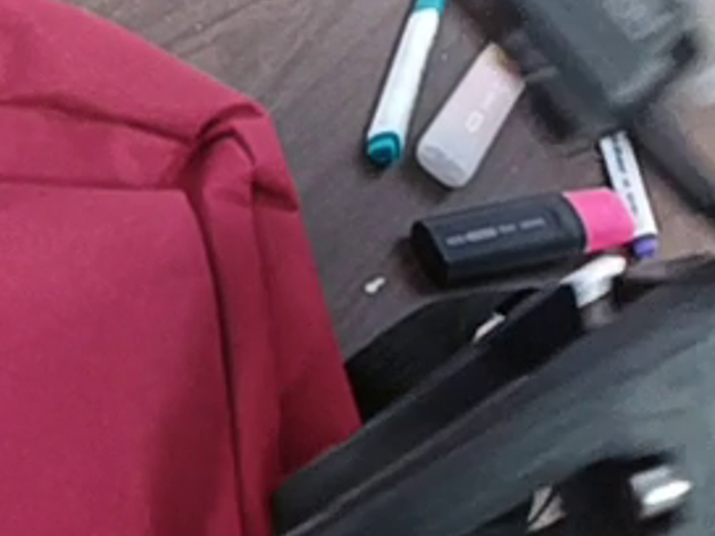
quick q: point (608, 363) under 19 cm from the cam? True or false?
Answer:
true
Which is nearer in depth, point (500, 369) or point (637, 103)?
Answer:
point (637, 103)
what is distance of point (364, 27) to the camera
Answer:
36.3 cm
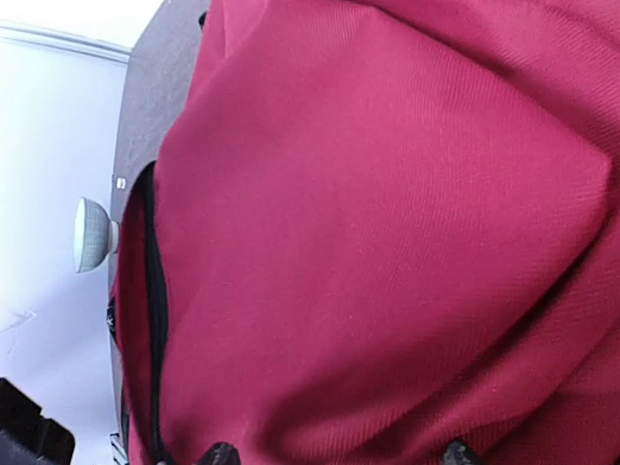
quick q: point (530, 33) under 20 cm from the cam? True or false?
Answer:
true
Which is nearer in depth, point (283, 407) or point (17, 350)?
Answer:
point (283, 407)
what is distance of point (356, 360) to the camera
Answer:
10.8 cm
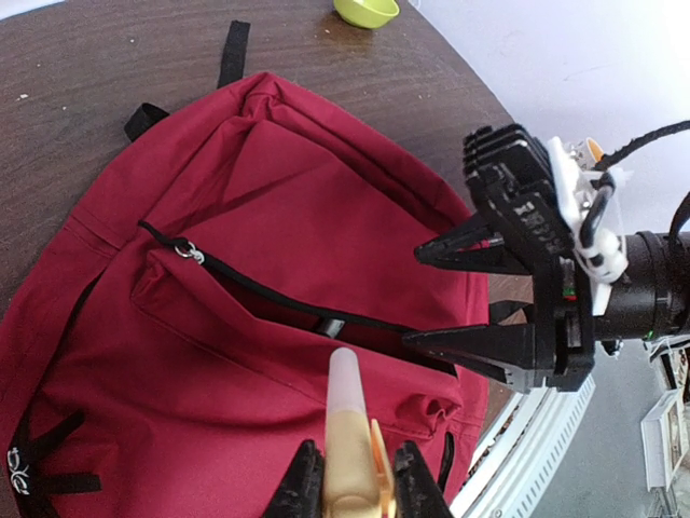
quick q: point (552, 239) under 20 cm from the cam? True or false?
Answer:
true
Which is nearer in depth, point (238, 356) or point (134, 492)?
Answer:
point (134, 492)
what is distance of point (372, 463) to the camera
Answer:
8.3 cm
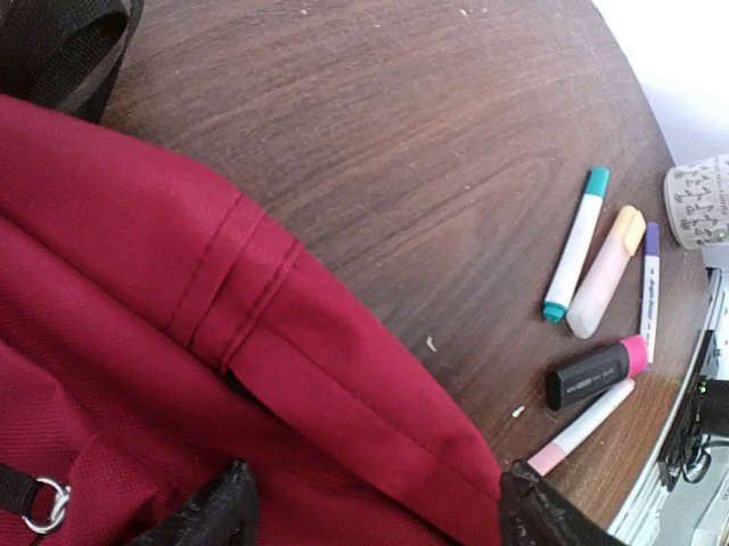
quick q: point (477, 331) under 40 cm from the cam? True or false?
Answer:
true
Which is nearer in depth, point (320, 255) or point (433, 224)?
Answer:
point (320, 255)
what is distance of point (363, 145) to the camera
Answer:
15.3 cm
